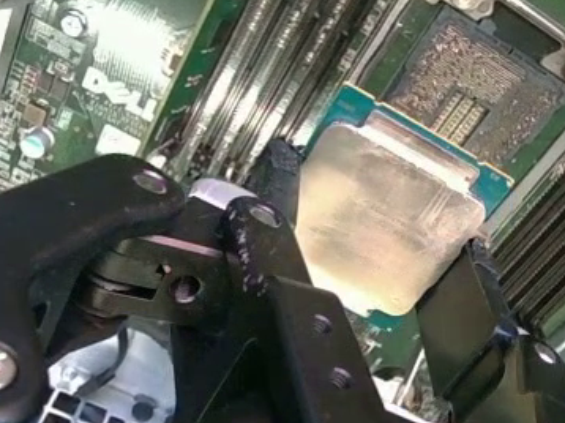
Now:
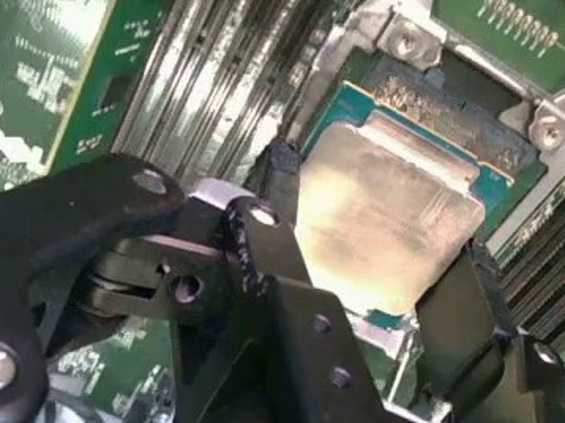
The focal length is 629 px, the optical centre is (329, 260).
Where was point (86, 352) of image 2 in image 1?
hidden
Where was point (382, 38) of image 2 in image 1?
out of view
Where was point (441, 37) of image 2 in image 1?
out of view
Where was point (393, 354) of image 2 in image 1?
hidden
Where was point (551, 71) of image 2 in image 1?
out of view
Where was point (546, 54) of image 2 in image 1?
out of view
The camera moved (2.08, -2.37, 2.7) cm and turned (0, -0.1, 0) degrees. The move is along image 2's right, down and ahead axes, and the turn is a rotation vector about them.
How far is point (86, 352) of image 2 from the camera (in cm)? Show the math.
Same point in image 1: hidden, so can't triangulate
Depth by eye ≈ 22.5 cm
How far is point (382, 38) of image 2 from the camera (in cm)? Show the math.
Same point in image 1: out of view, so can't triangulate
Depth by eye ≈ 15.4 cm
